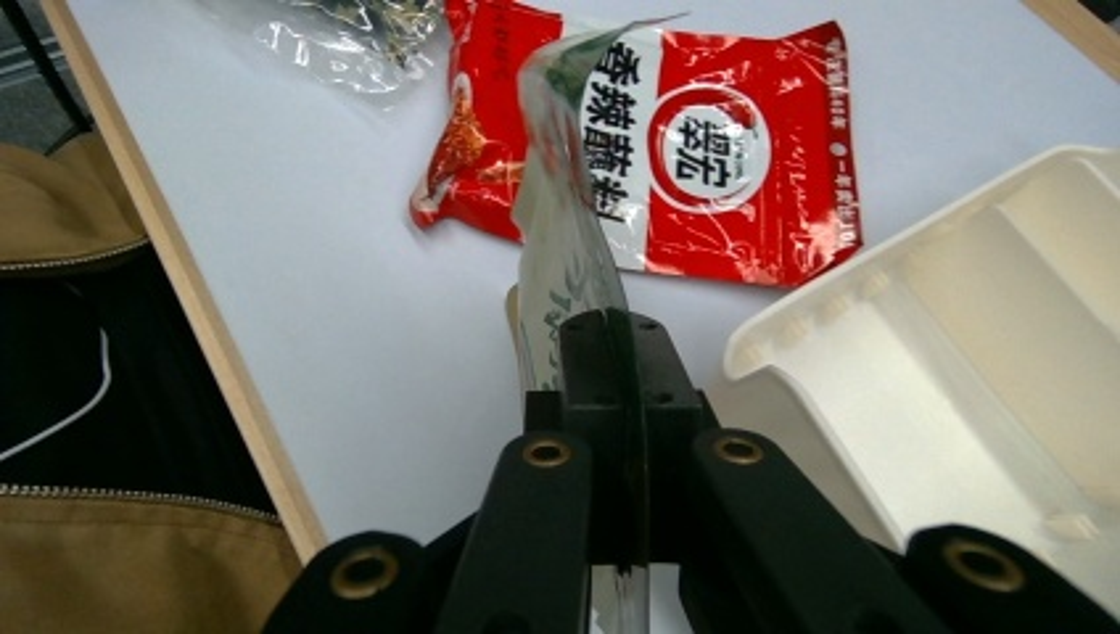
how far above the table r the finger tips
0.138 meters
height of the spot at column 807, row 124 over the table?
0.015 meters
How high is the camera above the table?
0.243 meters
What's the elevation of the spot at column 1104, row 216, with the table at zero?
0.053 meters
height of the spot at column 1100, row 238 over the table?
0.046 meters
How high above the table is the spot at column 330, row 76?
0.000 meters
